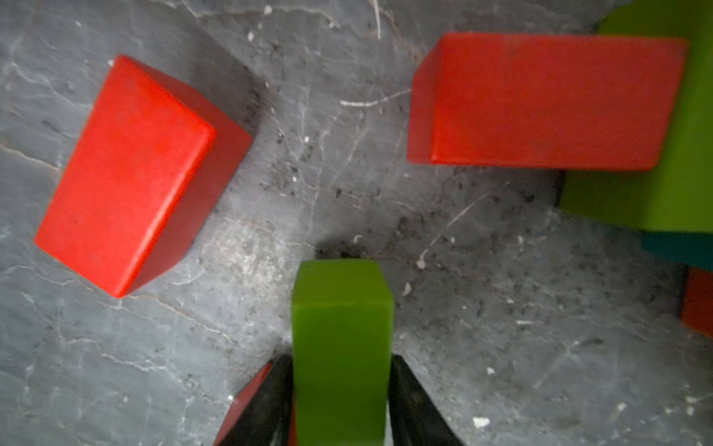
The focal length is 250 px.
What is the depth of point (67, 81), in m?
0.092
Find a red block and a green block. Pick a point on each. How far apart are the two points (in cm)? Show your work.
Red block: at (159, 152), depth ~ 6.7 cm
Green block: at (342, 299), depth ~ 7.2 cm
Difference in the image plane ~ 6.2 cm
Depth difference = 7.2 - 6.7 = 0.5 cm
Straight-line distance = sqrt(difference in the image plane**2 + depth difference**2) = sqrt(6.2**2 + 0.5**2) = 6.2 cm
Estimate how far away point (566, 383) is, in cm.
11.5
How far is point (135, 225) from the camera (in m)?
0.072
